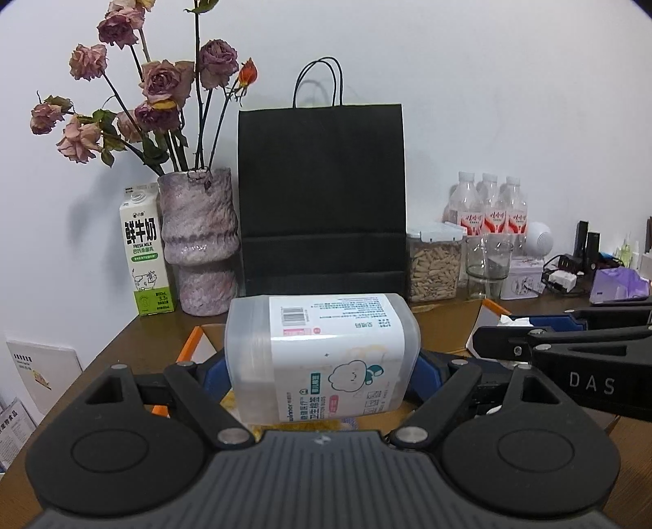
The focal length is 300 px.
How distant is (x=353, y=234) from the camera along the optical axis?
0.465 meters

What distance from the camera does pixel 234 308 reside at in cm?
12.8

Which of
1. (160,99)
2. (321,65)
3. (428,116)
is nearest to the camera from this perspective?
(160,99)

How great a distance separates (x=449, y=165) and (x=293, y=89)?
33.8cm

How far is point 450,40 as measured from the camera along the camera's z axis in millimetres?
463

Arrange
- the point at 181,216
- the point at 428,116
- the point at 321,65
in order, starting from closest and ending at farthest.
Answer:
the point at 181,216, the point at 321,65, the point at 428,116

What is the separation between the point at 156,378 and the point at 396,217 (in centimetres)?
42.4

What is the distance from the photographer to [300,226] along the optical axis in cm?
46.0

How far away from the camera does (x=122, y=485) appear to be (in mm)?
36

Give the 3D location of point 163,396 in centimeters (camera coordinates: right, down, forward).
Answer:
(-5.2, 4.1, 8.4)

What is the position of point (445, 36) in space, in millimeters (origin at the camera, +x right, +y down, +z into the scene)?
(258, -500, 459)

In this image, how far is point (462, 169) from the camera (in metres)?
0.553

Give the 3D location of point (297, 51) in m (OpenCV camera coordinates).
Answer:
(-0.050, -0.421, 0.466)

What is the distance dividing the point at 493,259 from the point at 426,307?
0.271 m

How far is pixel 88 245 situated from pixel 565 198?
117.1cm

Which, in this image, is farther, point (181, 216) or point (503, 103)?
point (503, 103)

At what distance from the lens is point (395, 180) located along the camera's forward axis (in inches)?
17.29

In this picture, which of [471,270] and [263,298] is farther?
[471,270]

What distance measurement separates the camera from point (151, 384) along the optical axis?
3.27 inches

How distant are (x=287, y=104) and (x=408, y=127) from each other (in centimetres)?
23.3

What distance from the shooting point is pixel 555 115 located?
1.680ft

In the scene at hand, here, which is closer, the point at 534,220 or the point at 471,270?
the point at 471,270

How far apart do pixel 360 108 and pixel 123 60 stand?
53.4 cm
